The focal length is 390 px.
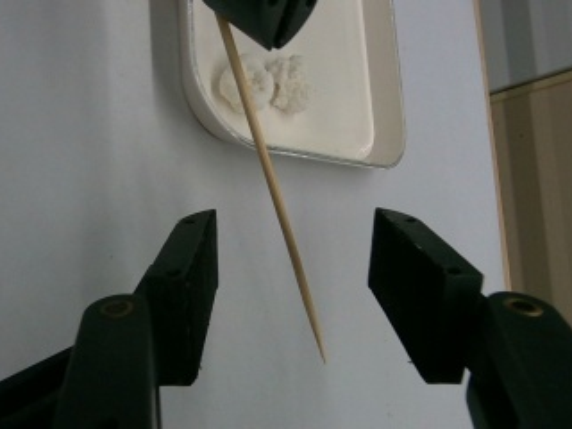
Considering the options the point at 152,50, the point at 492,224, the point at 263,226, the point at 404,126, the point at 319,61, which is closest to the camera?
the point at 152,50

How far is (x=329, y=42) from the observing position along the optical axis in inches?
8.66

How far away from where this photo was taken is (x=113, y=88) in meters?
0.13

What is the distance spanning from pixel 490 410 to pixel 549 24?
5.091ft

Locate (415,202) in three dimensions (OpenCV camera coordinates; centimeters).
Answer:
(9.1, -0.8, 28.0)

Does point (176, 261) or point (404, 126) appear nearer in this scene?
point (176, 261)

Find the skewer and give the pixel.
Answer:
(277, 192)

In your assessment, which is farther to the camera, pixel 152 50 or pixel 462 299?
pixel 152 50

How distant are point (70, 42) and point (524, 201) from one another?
4.677 feet

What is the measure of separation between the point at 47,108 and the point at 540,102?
4.792ft

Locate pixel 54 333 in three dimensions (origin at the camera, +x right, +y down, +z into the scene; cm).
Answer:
(-6.6, 3.4, 10.6)

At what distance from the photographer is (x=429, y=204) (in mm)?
297

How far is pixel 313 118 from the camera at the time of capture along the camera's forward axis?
20.1 centimetres

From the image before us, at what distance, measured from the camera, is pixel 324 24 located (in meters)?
0.22

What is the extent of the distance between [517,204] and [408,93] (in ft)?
3.93

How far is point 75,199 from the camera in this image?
115mm

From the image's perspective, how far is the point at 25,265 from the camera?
103 millimetres

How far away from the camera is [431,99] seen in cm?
32.0
